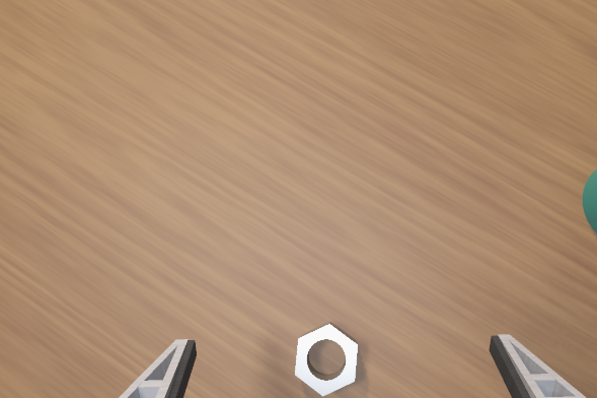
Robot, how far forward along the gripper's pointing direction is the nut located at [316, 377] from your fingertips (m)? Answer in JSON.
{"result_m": 0.025}
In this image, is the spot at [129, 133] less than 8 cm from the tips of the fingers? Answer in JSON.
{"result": false}
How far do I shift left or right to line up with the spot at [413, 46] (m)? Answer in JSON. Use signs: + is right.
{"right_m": 0.041}
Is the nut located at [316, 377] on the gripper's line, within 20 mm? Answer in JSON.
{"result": false}
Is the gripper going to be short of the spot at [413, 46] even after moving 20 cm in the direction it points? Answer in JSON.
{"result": false}
